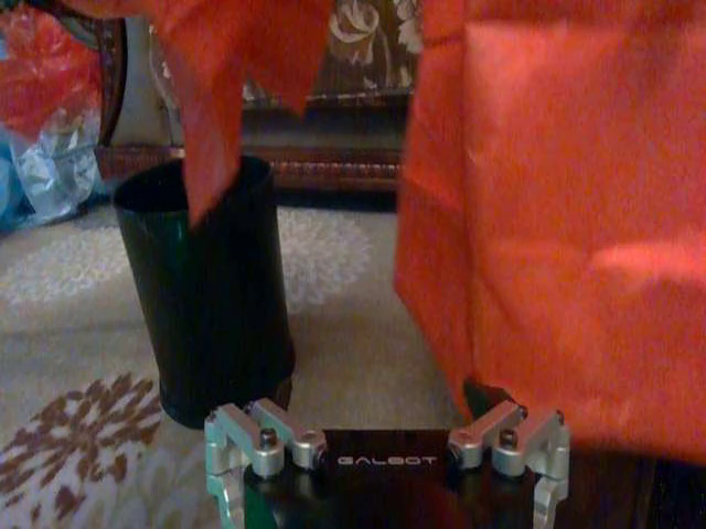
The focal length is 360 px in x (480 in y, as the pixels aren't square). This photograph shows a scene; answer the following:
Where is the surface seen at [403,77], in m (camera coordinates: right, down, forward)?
(0.106, -0.331, 0.811)

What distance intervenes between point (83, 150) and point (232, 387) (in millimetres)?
1007

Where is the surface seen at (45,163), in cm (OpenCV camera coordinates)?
(-94.0, -24.7, 107.5)

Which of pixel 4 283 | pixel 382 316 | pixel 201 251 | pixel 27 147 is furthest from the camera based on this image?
pixel 27 147

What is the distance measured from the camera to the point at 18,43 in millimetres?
1252

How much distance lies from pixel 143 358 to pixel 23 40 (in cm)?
116.4

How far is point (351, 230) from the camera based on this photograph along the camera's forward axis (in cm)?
102.5

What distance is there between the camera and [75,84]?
3.650 ft

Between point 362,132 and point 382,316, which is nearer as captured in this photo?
point 382,316

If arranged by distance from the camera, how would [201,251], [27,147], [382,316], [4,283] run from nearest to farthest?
[201,251], [382,316], [4,283], [27,147]

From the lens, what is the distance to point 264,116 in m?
0.99

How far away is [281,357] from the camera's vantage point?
23.45 inches

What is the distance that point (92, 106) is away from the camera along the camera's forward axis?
44.60 inches

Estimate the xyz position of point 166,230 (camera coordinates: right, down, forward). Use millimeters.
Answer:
(-232, -38, 435)

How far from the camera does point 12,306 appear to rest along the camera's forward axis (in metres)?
0.79

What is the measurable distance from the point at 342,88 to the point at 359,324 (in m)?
0.42

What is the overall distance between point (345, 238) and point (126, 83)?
2.359ft

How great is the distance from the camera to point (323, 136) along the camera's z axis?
38.97 inches

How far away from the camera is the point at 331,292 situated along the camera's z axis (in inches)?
31.97

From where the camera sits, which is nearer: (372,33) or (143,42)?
(372,33)

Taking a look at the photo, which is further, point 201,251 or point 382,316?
point 382,316

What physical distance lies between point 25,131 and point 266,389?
1.11 meters

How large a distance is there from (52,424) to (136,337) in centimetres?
17.7
